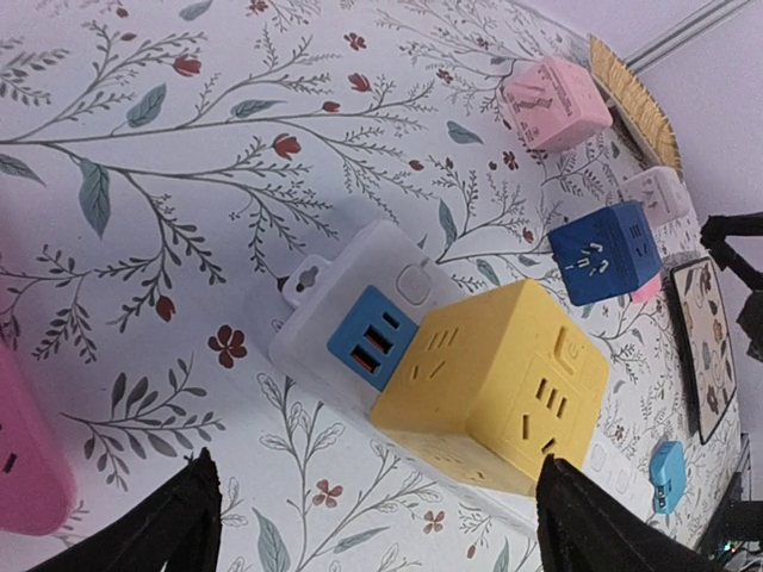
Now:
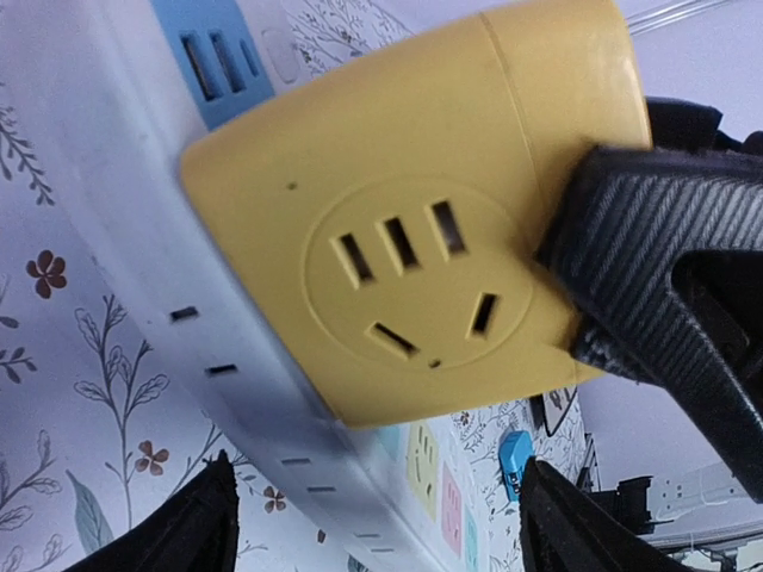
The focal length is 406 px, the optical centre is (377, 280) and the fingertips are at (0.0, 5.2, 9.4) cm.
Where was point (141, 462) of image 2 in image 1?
[318, 498]
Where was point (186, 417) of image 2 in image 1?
[359, 456]
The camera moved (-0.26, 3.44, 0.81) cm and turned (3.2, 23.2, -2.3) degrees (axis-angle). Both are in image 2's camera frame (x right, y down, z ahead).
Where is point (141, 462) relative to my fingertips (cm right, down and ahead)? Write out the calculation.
Match in image 1: (318, 498)
Lens distortion: large, but it has little effect on this depth
Without the rotation = (318, 498) rotated by (-3.2, -23.2, 2.3) degrees = (110, 562)
Shift in y = 562 - 462 = 100 px
Pixels from centre = 562 - 280 = 282 px
Depth = (focal length · move down - pixels from centre · move ahead) / shift = (406 · 3.44 - 282 · 0.81) / 100 = (1396.64 - 228.42) / 100 = 1168.22 / 100 = 11.7 cm
Right of the camera ≈ -8.4 cm
Down from the camera ≈ 6.5 cm
Offset = (right, down, depth) - fingertips = (-8.4, 6.5, 11.7) - (0.0, 5.2, 9.4) = (-8.4, 1.3, 2.3) cm
Between the fingers? no
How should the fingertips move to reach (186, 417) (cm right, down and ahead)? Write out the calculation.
Match in image 1: (359, 456)
Lens distortion: large, but it has little effect on this depth
Without the rotation = (359, 456) rotated by (-3.2, -23.2, 2.3) degrees = (169, 502)
Shift in y = 502 - 417 = 85 px
Pixels from centre = 502 - 280 = 222 px
Depth = (focal length · move down - pixels from centre · move ahead) / shift = (406 · 3.44 - 222 · 0.81) / 85 = (1396.64 - 179.82) / 85 = 1216.82 / 85 = 14.3 cm
Right of the camera ≈ -7.6 cm
Down from the camera ≈ 5.5 cm
Offset = (right, down, depth) - fingertips = (-7.6, 5.5, 14.3) - (0.0, 5.2, 9.4) = (-7.6, 0.3, 4.9) cm
Between the fingers? no
